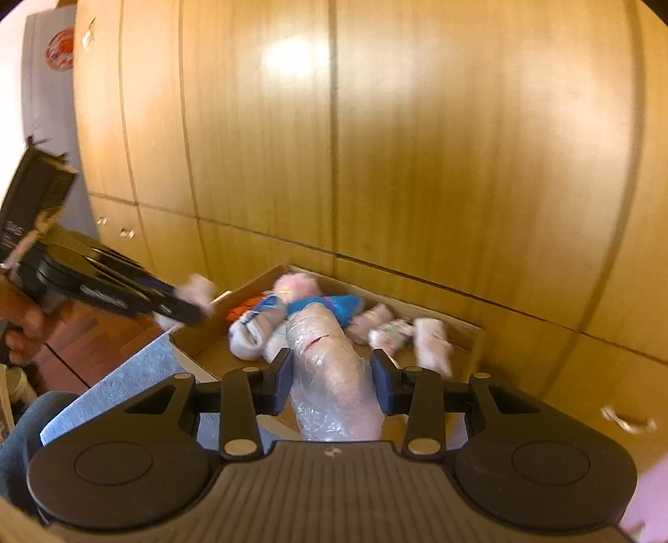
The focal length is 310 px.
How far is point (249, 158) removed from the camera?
0.428 metres

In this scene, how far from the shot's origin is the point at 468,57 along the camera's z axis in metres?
0.211

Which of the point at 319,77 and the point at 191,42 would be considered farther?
the point at 191,42

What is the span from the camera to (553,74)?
0.173 meters

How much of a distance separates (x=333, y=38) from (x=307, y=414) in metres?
0.361

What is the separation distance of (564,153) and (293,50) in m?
0.323

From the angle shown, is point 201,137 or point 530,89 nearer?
point 530,89

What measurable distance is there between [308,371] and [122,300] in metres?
0.128

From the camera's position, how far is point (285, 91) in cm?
34.0

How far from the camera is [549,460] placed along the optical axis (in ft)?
0.143

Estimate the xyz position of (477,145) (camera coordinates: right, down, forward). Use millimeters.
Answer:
(142, -133, 253)

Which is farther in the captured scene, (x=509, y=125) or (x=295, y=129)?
(x=295, y=129)

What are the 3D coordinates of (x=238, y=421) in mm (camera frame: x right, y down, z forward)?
(-21, 32, 66)

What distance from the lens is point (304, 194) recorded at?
403mm

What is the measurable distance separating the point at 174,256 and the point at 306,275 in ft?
1.518

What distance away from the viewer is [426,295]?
1.202 feet

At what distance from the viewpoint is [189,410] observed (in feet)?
0.240

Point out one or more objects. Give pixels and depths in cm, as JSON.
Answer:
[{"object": "box", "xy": [472, 334], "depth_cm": 34.4}]
